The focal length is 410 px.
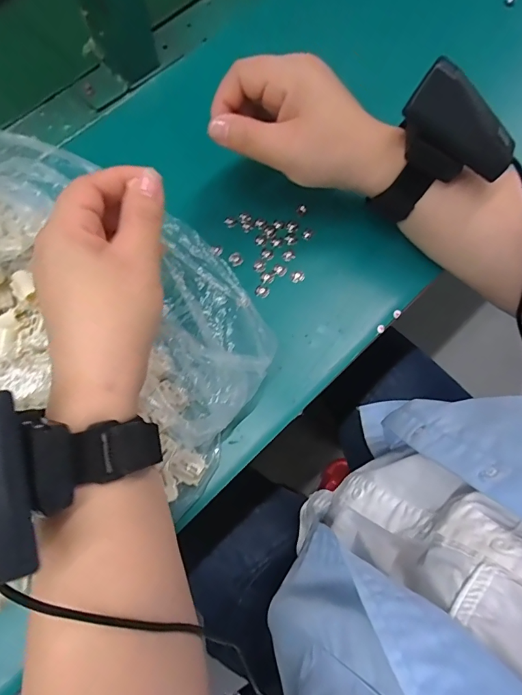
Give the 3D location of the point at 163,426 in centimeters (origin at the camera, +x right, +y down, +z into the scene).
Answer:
(-6.6, 5.3, 26.9)

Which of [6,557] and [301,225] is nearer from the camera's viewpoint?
[6,557]

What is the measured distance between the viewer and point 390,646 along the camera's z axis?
169mm

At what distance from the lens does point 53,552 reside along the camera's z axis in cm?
17.1

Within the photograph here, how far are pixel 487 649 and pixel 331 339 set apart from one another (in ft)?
0.650

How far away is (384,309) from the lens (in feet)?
1.022

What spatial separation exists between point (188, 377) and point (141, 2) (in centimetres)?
30.3

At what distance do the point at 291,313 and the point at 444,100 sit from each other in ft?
0.515

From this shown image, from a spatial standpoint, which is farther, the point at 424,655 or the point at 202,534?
the point at 202,534

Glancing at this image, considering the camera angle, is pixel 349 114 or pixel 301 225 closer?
pixel 349 114

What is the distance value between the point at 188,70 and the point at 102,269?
29.3 centimetres

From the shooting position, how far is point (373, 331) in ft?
1.006

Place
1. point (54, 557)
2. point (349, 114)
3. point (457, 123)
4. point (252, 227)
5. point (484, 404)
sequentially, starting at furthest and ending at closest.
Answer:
1. point (252, 227)
2. point (484, 404)
3. point (349, 114)
4. point (457, 123)
5. point (54, 557)

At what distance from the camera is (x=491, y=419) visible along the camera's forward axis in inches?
10.49

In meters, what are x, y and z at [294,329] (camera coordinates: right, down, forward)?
(0.025, -0.013, 0.307)

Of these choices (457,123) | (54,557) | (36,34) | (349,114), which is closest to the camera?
(54,557)

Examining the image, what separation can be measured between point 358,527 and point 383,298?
17.8 cm

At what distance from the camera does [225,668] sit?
0.442 m

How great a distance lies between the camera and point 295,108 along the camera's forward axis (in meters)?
0.260

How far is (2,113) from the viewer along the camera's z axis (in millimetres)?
394

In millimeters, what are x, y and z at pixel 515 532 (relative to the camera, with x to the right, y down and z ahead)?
(128, 94, 202)

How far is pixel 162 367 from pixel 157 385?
0.013 m

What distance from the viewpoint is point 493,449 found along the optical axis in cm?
24.1
